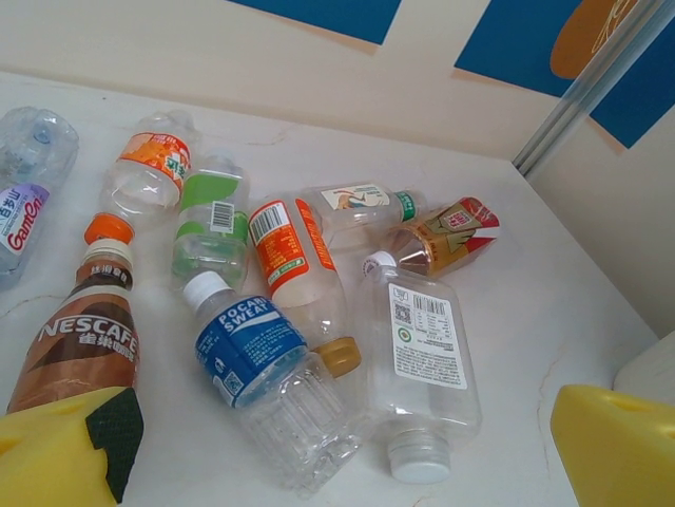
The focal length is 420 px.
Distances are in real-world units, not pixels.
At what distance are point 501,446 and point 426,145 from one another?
0.49 m

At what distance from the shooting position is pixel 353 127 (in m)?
0.62

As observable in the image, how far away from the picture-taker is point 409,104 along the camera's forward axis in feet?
2.04

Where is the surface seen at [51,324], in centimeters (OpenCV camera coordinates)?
(-15.9, 4.0, 22.8)

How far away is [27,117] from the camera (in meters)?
0.33

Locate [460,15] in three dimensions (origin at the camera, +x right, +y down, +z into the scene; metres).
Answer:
(0.160, -0.311, 0.539)

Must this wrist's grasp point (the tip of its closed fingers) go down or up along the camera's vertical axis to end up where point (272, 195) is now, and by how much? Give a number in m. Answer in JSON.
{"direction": "up", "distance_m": 0.084}

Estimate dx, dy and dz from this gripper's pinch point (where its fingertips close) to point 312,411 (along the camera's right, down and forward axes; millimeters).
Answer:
(-16, 57, 147)

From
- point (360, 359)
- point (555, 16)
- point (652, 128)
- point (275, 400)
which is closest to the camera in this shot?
point (275, 400)

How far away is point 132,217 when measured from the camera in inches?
12.82

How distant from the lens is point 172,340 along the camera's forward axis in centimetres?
30.1

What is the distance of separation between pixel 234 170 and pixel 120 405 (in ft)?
1.00

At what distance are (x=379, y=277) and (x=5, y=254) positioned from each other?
0.26 m

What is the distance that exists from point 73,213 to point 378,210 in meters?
0.27

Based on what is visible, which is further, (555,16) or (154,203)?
(555,16)

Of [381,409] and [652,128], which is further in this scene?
[652,128]

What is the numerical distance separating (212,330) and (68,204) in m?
0.19

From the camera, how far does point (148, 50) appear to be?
1.499ft

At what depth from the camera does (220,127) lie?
0.50 m

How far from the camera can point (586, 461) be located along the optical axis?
0.08 m

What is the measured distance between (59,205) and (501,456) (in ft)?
1.38

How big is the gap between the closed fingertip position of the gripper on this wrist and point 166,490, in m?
0.20

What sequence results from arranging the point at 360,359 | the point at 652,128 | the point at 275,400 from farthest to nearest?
1. the point at 652,128
2. the point at 360,359
3. the point at 275,400

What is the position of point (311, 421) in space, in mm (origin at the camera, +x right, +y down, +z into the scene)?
(-15, 97, 238)

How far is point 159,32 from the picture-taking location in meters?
0.45

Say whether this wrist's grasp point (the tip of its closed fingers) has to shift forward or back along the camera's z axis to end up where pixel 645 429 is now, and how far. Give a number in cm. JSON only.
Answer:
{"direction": "back", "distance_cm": 2.5}

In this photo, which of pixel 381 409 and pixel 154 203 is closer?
pixel 381 409
